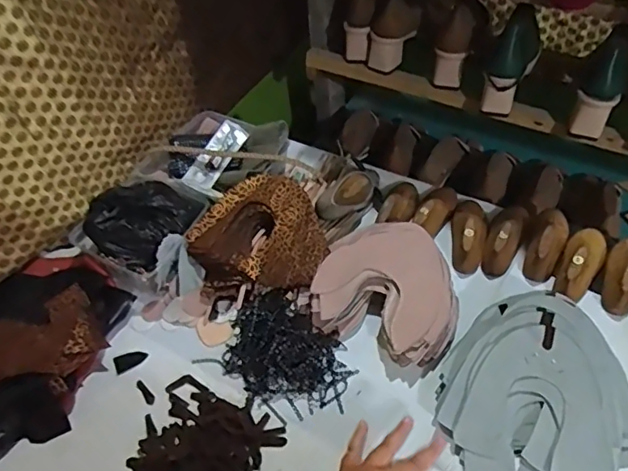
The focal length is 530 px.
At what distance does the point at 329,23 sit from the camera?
3.433ft

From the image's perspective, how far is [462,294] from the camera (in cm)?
76.2

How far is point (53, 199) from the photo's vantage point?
82.5cm

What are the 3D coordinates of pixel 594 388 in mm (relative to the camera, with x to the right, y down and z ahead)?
(321, 176, 612)

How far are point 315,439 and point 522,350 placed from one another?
0.888ft

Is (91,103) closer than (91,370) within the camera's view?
No

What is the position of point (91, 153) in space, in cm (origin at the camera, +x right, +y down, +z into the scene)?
(-35.9, -13.3, 86.4)

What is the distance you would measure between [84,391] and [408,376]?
16.56 inches

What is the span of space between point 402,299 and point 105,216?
43.3 cm

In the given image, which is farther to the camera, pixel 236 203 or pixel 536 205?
pixel 536 205

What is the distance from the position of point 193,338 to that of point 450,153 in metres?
0.622

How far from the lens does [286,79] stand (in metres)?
1.352

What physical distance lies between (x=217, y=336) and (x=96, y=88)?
427 mm

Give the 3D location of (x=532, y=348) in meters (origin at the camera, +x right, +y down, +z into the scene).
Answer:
(0.262, 0.135, 0.639)

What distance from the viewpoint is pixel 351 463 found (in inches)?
21.48

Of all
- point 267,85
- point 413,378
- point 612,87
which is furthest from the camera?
point 267,85

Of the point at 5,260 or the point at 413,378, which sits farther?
the point at 5,260

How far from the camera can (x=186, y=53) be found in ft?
3.169

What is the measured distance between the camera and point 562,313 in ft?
2.112

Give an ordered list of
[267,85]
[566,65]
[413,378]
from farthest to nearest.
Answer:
[267,85] → [566,65] → [413,378]

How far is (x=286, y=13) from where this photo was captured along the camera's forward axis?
47.35 inches

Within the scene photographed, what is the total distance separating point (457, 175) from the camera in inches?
42.07

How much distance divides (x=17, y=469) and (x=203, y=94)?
0.713m
